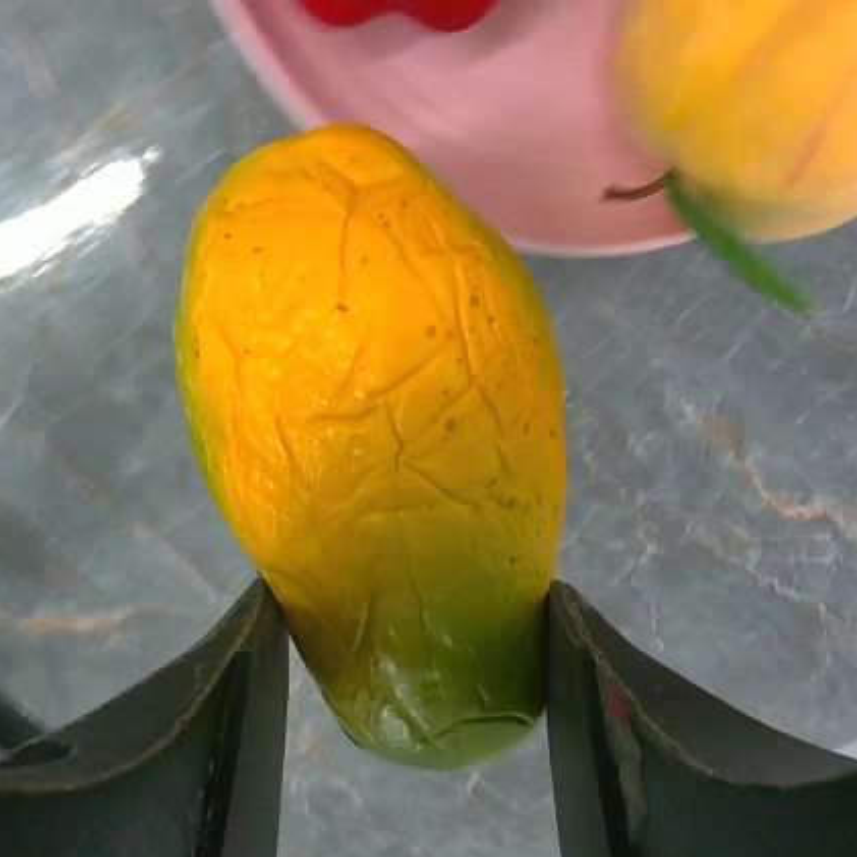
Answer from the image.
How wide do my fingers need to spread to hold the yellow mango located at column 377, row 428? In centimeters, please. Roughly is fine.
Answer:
6 cm
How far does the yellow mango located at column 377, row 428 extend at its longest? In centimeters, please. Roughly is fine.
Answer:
11 cm
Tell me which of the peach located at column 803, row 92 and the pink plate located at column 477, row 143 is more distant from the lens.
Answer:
the pink plate
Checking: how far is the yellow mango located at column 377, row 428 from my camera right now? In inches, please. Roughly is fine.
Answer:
4 in
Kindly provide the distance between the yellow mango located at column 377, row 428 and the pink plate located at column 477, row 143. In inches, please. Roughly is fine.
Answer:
5 in
